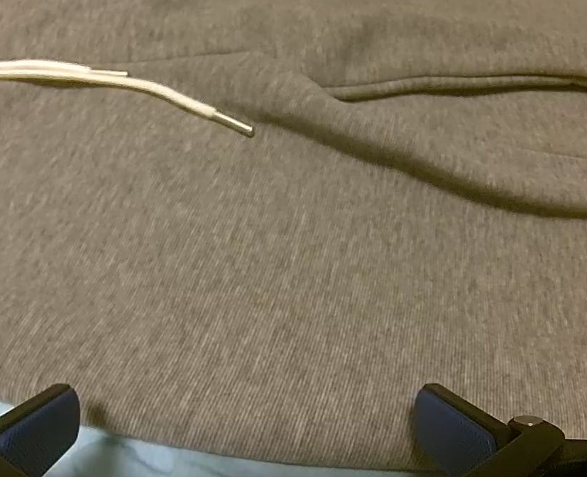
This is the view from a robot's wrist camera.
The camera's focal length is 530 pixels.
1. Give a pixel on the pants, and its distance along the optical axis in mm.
277,231, 209 mm
